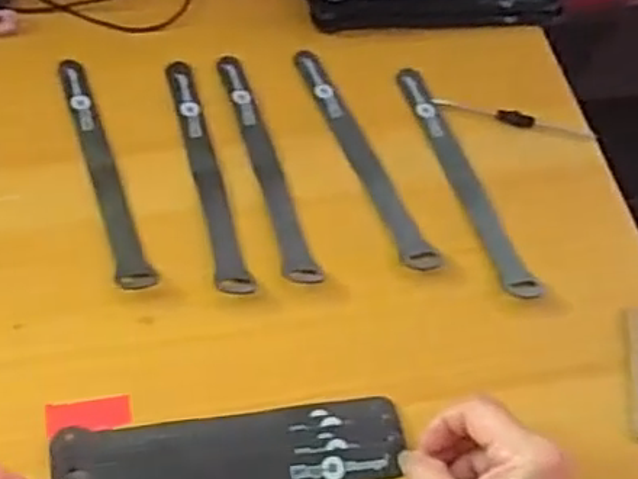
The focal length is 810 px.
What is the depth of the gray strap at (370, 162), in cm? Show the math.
Edges: (295, 55), (429, 273)
Real size ≈ 17.6 cm
Apparent size = √((429 - 295)² + (273 - 55)²) = 256 px
Distance = focal length × real size / apparent size = 810 × 17.6 / 256 = 55.7 cm
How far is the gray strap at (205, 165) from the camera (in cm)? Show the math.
Edges: (169, 64), (238, 295)
Real size ≈ 16.4 cm
Apparent size = √((238 - 169)² + (295 - 64)²) = 241 px
Distance = focal length × real size / apparent size = 810 × 16.4 / 241 = 55.1 cm
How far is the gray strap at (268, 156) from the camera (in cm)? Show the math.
Edges: (221, 59), (307, 285)
Real size ≈ 16.6 cm
Apparent size = √((307 - 221)² + (285 - 59)²) = 242 px
Distance = focal length × real size / apparent size = 810 × 16.6 / 242 = 55.6 cm
